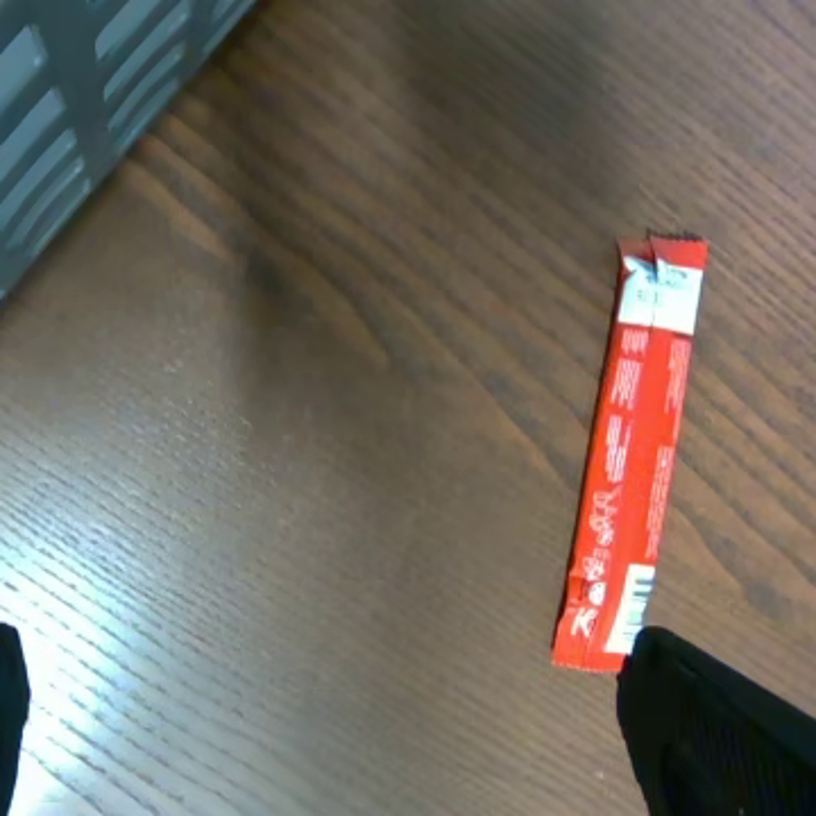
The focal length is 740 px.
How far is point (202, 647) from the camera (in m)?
0.248
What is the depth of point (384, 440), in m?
0.255
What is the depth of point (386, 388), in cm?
25.5
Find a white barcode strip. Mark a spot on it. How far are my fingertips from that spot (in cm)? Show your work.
Where the fingertips would meet: at (311, 669), depth ≈ 9.5 cm
White barcode strip: at (642, 574), depth ≈ 25.9 cm
Ahead = object depth - fingertip depth = 25.9 - 9.5 = 16.4 cm
Right of the fingertips ≈ 11.5 cm
Down from the fingertips ≈ 2.5 cm
Straight-line distance = √(ahead² + right² + down²) = √(16.4² + 11.5² + 2.5²) = 20.2 cm
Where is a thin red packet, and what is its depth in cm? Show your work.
Position in the image: (663, 261)
Edge pixels: (595, 669), (666, 237)
Span in pixels = √((666 - 595)² + (669 - 237)²) = 438 px
Physical span ≈ 15.7 cm
Depth = focal length · physical span / span in pixels = 740 · 15.7 / 438 = 26.5 cm
